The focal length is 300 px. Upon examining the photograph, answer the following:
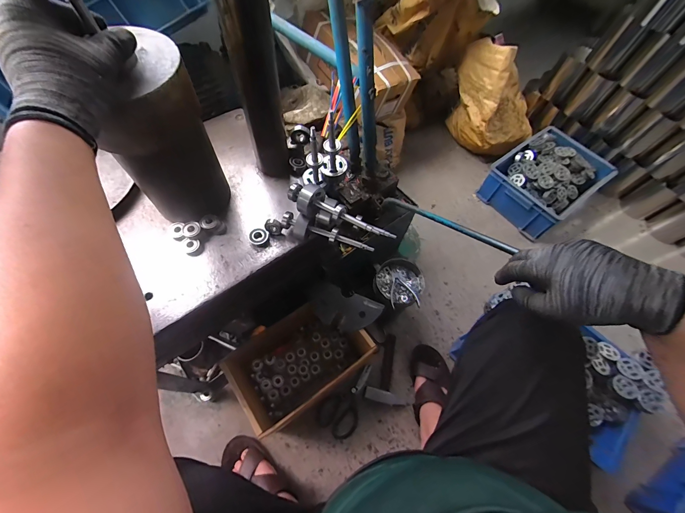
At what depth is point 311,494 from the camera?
73.6cm

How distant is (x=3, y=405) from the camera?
5.37 inches

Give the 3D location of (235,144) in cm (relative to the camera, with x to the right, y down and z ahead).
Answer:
(-23.2, -24.4, 64.4)

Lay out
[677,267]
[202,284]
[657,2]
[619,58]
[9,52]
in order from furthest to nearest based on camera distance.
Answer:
[677,267], [619,58], [657,2], [202,284], [9,52]

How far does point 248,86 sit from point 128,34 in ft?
0.52

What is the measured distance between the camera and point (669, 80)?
0.98 m

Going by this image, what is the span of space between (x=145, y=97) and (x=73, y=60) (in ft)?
0.21

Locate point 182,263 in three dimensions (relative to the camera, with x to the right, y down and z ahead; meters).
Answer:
(-0.275, 0.013, 0.510)

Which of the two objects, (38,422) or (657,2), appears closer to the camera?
(38,422)

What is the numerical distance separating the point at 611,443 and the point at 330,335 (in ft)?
2.53

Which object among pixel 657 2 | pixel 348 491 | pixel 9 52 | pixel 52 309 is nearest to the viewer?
pixel 52 309

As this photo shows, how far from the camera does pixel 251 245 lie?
1.733 feet

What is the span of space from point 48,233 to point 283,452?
781 mm

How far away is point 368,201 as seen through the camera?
0.72 m

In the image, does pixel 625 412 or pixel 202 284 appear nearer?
pixel 202 284

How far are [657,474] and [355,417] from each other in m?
0.79

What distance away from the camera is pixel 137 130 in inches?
13.42

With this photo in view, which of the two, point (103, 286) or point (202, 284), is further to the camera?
point (202, 284)

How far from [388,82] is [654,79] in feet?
3.05

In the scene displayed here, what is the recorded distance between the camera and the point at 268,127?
1.673 ft

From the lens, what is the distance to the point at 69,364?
0.518ft

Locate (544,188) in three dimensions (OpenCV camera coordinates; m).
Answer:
(0.730, -0.246, 1.073)

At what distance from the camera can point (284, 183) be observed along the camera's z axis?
60.4 centimetres
